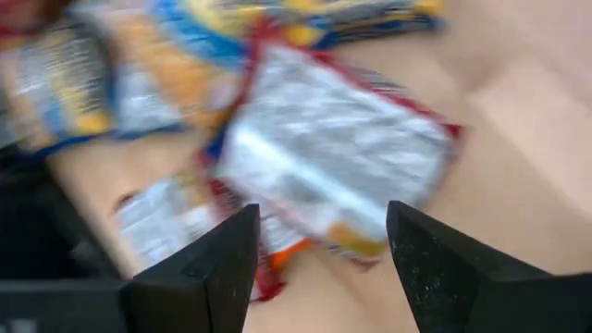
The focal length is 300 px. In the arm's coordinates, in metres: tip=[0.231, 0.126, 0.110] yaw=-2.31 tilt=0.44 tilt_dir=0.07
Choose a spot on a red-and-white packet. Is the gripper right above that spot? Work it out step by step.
Red-and-white packet: at (334, 166)
Spot straight below the gripper: (355, 187)
Offset right in the image ≈ -0.014 m
Offset up in the image ≈ 0.013 m
Image right, in the arm's axes = (cos(yaw), sin(yaw)) = (cos(-2.31), sin(-2.31)) = (-0.674, -0.739)
Image up, in the arm's axes = (-sin(yaw), cos(yaw)) = (0.739, -0.674)
Move = offset right × image right + offset up × image up = -0.014 × (-0.674, -0.739) + 0.013 × (0.739, -0.674) = (0.019, 0.002) m
Goal = tip + move = (0.231, 0.126) + (0.019, 0.002) = (0.250, 0.128) m
Length of the move = √(0.019² + 0.002²) = 0.019 m
Lined up (within 0.02 m)? 0.019 < 0.02, so yes
